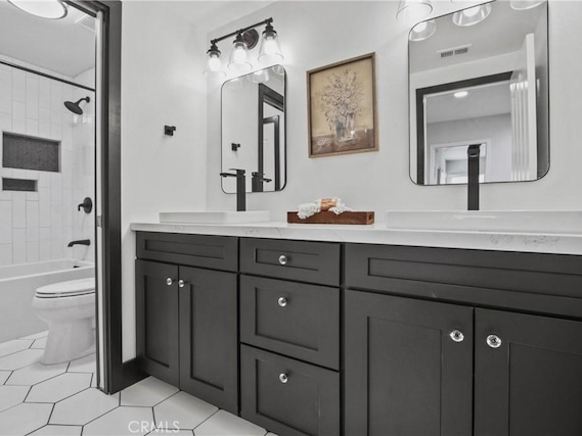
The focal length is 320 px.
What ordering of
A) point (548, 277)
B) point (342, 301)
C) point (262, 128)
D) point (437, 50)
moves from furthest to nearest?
point (262, 128), point (437, 50), point (342, 301), point (548, 277)

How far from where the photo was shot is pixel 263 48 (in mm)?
1919

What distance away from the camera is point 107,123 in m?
1.68

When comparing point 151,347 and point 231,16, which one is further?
point 231,16

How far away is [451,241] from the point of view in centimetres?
97

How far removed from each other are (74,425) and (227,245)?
1.06 meters

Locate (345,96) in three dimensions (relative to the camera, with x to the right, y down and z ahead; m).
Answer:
(0.30, -0.67, 1.78)

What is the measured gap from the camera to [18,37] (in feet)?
8.35

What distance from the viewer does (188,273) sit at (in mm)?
1569

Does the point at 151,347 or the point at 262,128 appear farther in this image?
the point at 262,128

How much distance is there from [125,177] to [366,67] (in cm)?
145

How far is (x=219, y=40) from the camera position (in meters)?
2.18

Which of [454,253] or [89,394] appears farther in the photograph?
[89,394]

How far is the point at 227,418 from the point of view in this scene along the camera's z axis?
4.98 feet

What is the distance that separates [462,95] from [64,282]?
2837 mm

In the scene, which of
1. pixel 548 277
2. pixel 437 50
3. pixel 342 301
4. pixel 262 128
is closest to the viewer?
pixel 548 277

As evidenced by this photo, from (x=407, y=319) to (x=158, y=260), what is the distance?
50.4 inches

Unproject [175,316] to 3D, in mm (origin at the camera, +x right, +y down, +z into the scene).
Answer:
(-587, 498, 1627)

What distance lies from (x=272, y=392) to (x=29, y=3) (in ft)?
7.14

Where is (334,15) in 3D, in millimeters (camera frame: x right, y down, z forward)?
(245, -1132, 1812)

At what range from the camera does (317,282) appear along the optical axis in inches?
47.4

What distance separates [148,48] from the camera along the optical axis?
1934mm

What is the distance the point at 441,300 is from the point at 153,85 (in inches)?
76.3
